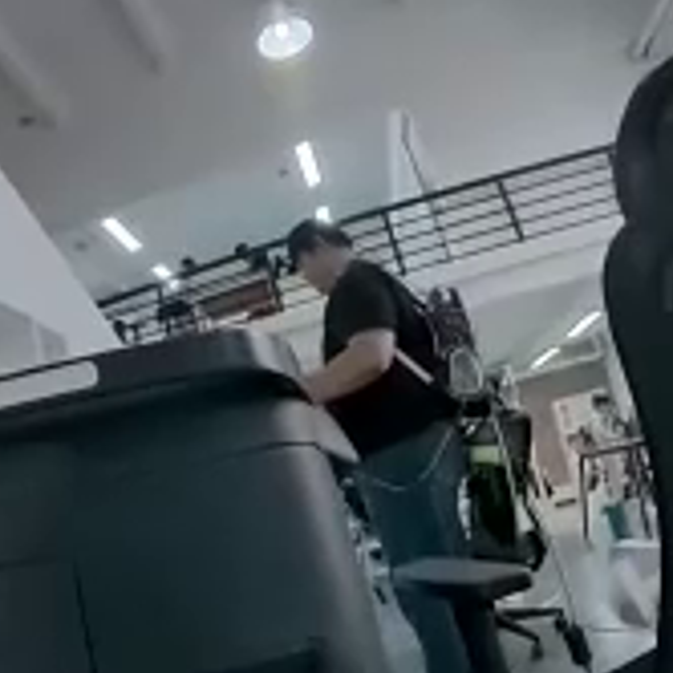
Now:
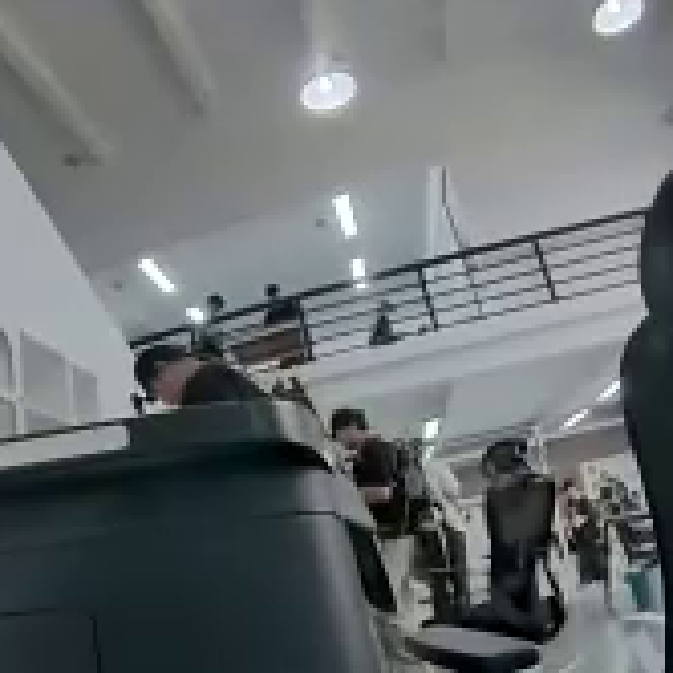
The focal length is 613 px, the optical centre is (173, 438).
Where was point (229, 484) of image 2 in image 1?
[205, 419]
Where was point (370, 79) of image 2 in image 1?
[328, 24]
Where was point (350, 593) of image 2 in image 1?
[336, 525]
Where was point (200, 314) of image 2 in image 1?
[168, 272]
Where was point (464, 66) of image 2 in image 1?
[421, 8]
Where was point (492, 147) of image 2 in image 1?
[453, 89]
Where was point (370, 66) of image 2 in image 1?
[327, 12]
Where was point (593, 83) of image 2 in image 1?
[552, 21]
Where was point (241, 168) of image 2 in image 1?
[199, 120]
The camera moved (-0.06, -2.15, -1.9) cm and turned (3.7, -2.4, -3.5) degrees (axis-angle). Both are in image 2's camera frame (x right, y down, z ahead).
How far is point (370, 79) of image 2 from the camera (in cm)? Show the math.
Match in image 1: (328, 24)
Lens distortion: too large to triangulate
Depth: about 521.3 cm
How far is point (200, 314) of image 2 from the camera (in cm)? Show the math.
Match in image 1: (168, 272)
Lens distortion: small
With the camera's turn undone = (168, 272) rotated by (-3.7, 2.4, 3.5) degrees = (202, 314)
Disparity in x = 202 - 200 = 2 px, too small to triangulate
Depth: about 664.6 cm
